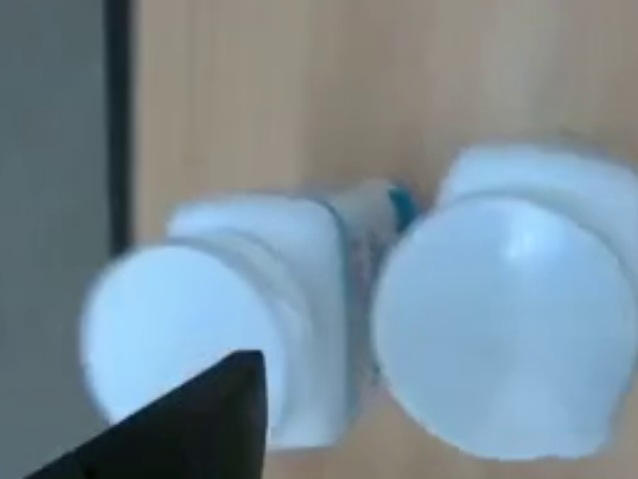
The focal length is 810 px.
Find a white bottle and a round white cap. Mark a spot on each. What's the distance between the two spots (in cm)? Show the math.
White bottle: at (256, 276), depth: about 12.7 cm
Round white cap: at (510, 313), depth: about 11.7 cm
Offset in the image plane: about 3.9 cm
Depth offset = 12.7 - 11.7 = 1.0 cm
Straight-line distance = sqrt(offset in the image plane^2 + depth offset^2) = sqrt(3.9^2 + 1.0^2) = 4.0 cm
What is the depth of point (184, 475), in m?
0.075
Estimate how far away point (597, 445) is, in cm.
11.5
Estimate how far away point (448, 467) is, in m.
0.213
